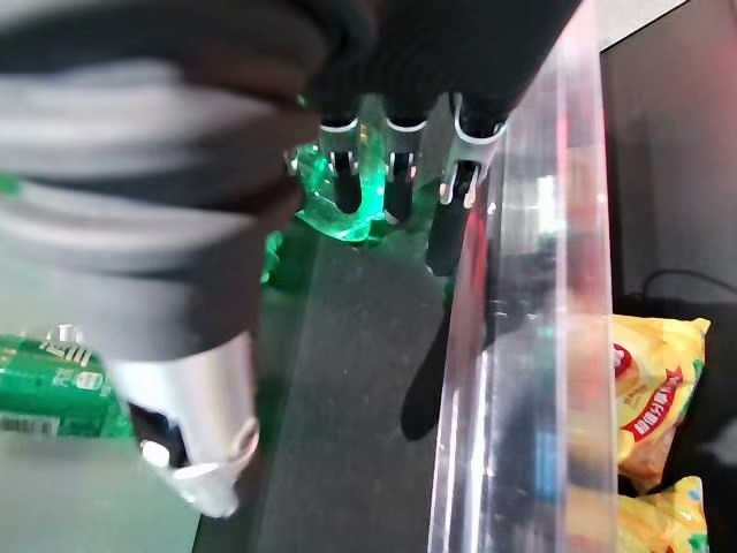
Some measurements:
How far is the spot at pixel <337, 266> from where the picture was taken?
248 mm

Need to know if the spot at pixel <97, 270> is further from the camera than the spot at pixel <367, 262>.
no

How far back from the lens is the spot at pixel <124, 399>?
66 mm

Is the spot at pixel <496, 105> less than 200 mm from the camera?
yes

Which object has the greater depth, the spot at pixel <36, 237> or the spot at pixel <654, 288>?
the spot at pixel <654, 288>

How far would I have to move to get from the spot at pixel <36, 237> to the spot at pixel <496, 105> in a straight line?
103 mm

